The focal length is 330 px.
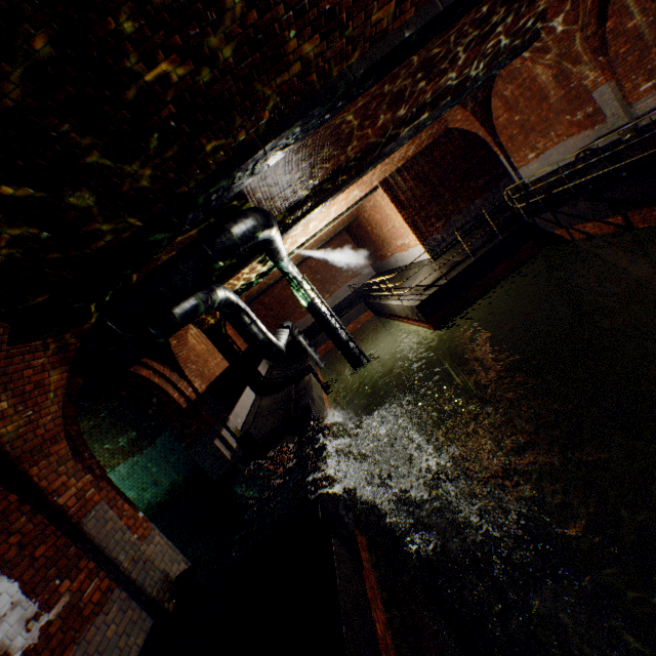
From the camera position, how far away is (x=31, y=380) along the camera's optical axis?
13.1ft

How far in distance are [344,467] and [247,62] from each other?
7.75 metres

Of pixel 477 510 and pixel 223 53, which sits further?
pixel 477 510

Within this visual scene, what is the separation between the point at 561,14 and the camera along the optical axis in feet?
26.3

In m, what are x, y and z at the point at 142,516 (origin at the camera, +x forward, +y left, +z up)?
(5.06, 2.86, -2.90)

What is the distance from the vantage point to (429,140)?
13281 millimetres

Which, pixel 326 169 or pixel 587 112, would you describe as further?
pixel 587 112

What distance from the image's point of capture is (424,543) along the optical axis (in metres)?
8.81

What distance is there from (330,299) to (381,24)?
802 inches

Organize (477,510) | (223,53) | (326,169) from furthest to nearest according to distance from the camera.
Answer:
(477,510) > (326,169) > (223,53)

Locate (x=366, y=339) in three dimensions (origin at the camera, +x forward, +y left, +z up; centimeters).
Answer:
(2197, -257, -79)

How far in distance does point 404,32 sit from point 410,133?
215 inches

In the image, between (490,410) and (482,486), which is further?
(490,410)

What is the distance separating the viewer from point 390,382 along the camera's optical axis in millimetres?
20766

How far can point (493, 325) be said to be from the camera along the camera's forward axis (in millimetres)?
12086

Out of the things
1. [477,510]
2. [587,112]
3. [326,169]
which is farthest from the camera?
[587,112]

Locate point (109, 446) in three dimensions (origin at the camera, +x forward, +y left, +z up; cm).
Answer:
(873, 583, -315)

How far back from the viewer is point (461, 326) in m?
12.0

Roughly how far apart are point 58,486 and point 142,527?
1.38m

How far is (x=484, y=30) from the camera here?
6.77 m

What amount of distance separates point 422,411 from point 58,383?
14120 millimetres

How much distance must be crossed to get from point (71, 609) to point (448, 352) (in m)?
11.5

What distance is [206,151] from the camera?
332 cm
